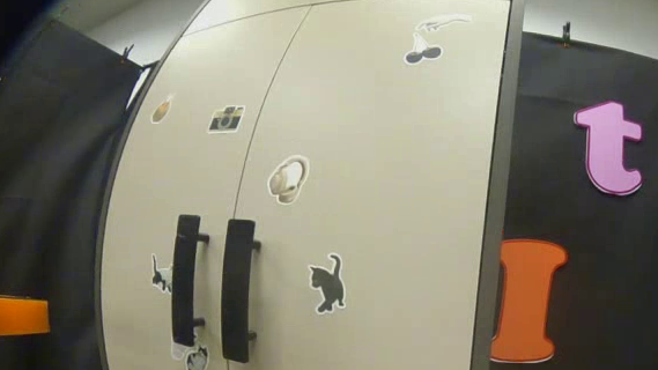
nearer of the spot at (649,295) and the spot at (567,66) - the spot at (649,295)
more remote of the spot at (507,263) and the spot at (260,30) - the spot at (507,263)
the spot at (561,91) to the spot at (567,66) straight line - 11.4cm
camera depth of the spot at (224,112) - 47.8cm
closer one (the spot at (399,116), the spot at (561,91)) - the spot at (399,116)
